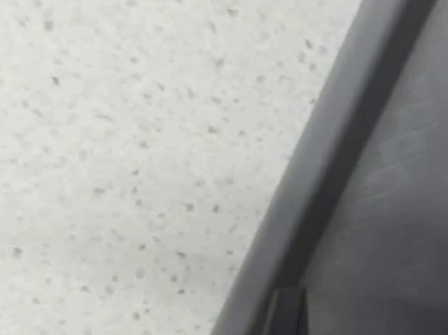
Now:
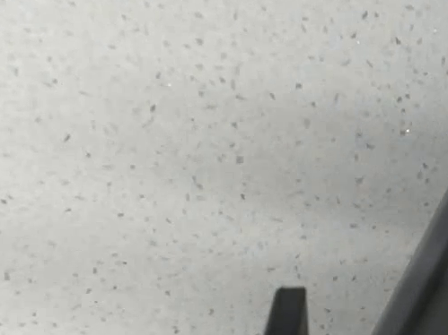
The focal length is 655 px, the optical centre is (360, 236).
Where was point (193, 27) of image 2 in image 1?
out of view
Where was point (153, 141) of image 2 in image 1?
out of view
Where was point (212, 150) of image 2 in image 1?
[10, 11]
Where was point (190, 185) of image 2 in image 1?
out of view
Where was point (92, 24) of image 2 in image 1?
out of view
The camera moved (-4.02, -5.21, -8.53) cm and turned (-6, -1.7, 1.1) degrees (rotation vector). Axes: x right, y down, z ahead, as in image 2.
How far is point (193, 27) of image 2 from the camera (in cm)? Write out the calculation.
Match in image 1: out of view, so can't triangulate
Depth ≈ 26.4 cm
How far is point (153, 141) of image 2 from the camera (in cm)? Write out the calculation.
Match in image 1: out of view, so can't triangulate
Depth ≈ 28.2 cm
